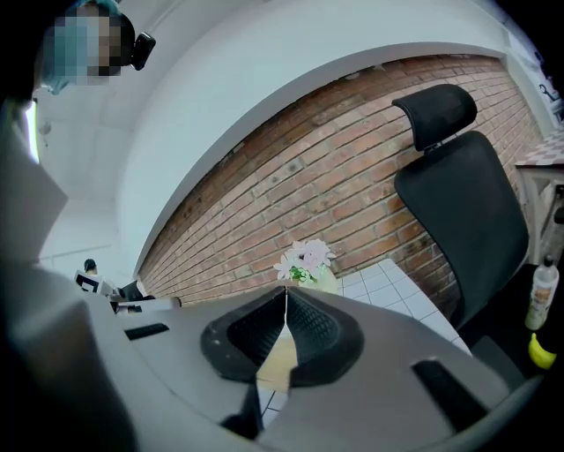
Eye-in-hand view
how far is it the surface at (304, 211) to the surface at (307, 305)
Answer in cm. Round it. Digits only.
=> 44
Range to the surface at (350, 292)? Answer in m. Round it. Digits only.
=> 0.34
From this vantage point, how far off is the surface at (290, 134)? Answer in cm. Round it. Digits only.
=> 48
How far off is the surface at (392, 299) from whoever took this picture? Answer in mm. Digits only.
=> 223
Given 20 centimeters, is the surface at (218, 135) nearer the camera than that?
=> no
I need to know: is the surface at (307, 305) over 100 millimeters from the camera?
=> no
